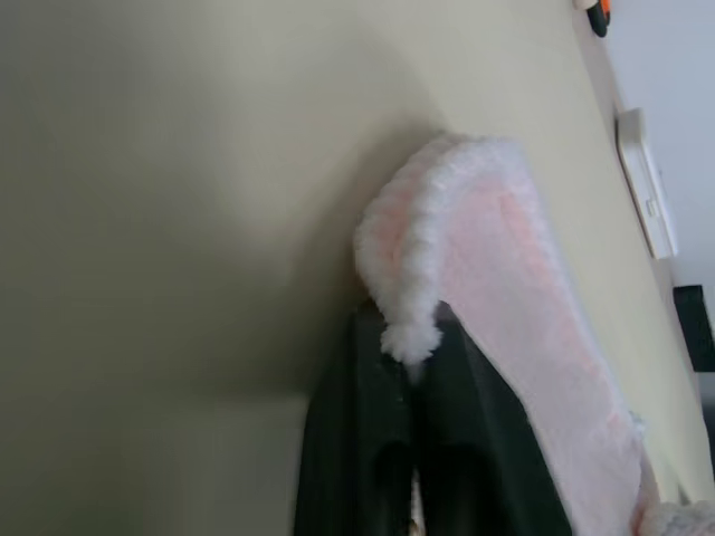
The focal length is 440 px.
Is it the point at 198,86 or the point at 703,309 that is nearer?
the point at 198,86

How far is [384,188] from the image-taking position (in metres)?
0.102

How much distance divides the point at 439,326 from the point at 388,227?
28mm

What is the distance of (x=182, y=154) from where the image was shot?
0.072m

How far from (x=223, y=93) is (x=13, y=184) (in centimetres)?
3.6

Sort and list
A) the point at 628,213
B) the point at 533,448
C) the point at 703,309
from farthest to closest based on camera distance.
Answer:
the point at 703,309
the point at 628,213
the point at 533,448

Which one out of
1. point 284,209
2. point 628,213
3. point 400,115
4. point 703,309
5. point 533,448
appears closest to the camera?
point 533,448

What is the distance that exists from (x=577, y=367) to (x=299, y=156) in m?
0.133

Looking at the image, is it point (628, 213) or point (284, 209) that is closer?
point (284, 209)

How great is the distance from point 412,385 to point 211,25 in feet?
0.233

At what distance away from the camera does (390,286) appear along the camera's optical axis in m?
0.081

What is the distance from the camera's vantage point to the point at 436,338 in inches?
2.73

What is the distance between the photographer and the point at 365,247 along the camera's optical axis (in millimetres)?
89

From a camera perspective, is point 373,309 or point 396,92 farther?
point 396,92

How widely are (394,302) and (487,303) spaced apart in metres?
0.058

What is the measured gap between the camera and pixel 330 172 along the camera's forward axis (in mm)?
94

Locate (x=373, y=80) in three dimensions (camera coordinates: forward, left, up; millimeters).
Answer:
(112, -4, 49)

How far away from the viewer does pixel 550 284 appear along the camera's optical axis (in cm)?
15.3

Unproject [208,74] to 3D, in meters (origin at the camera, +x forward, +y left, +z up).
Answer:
(0.076, 0.026, 0.034)

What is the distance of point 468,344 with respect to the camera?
0.228 feet

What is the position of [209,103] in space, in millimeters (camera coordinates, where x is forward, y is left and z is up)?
(75, 25, 29)

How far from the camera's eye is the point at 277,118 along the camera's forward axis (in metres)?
0.086
